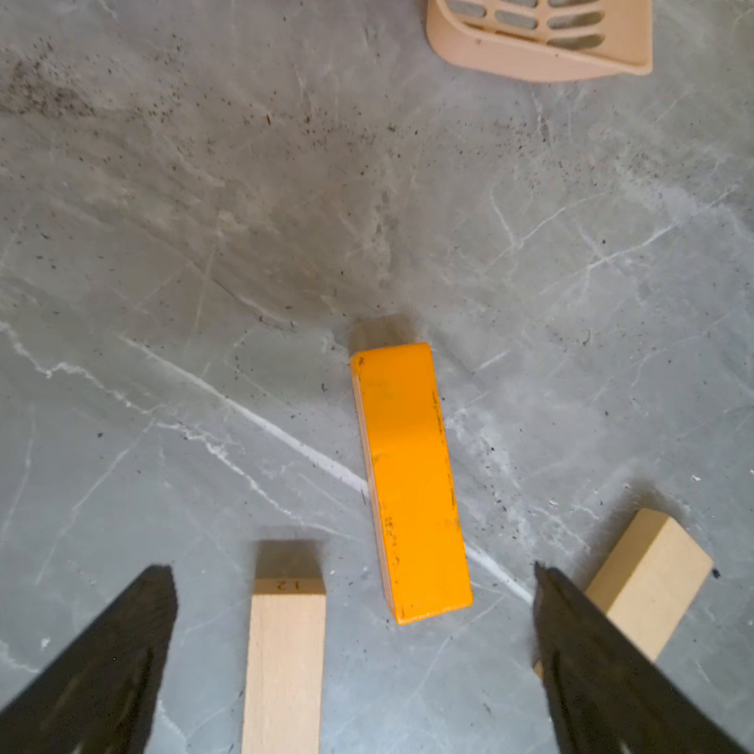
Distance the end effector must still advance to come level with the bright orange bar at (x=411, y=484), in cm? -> 5.8cm
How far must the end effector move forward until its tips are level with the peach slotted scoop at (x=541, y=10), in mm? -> 174mm
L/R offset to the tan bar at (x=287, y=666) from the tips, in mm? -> 19mm left
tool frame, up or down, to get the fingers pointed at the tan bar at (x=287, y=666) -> down
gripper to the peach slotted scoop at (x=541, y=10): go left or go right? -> right
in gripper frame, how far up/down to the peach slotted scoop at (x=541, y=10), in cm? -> 11.9cm up
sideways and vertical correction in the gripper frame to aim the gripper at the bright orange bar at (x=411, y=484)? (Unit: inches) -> 0.9in right and 1.1in down
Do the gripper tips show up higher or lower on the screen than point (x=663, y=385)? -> lower
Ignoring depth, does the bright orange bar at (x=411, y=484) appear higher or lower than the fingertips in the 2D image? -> higher
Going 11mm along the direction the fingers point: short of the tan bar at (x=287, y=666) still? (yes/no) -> yes
